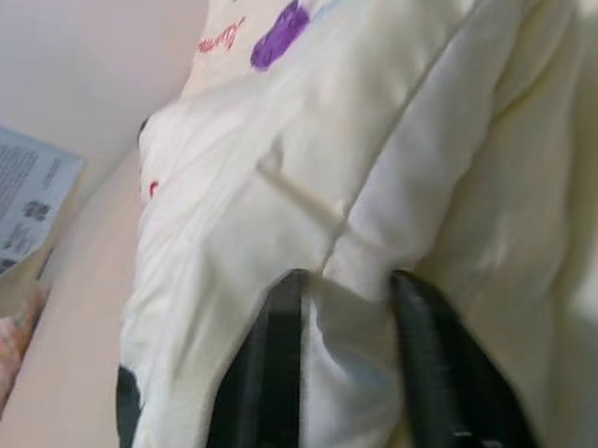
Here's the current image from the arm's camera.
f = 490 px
Determine the distance from the surface at (511, 224) to the surface at (372, 172). Use centimeters.
Best guess: 4.9 centimetres.

Please give distance of the surface at (373, 264) from the blanket at pixel (345, 216). Use centimeters.
They're about 1.3 centimetres apart.

is the blanket at pixel (345, 216) closer than 20 centimetres to the camera
Return a boolean.
true

camera to the surface at (373, 264) distance pls
Use centimeters.
I'd say 11.3 centimetres.

Is the surface at (511, 224) less than 30 centimetres away from where the picture was taken? Return a boolean.
true

